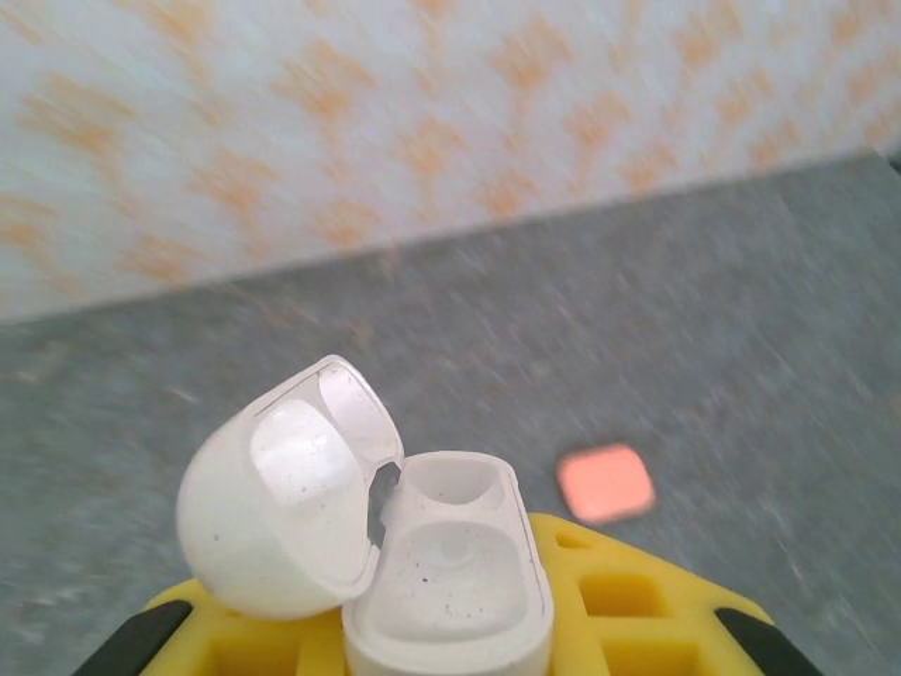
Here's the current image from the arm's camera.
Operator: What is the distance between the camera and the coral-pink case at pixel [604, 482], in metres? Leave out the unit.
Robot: 0.368
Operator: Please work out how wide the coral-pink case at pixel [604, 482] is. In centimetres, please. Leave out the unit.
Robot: 6.2
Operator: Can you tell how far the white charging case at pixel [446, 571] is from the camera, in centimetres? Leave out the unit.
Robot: 6.3
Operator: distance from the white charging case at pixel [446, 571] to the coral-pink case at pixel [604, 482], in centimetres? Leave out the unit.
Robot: 33.0
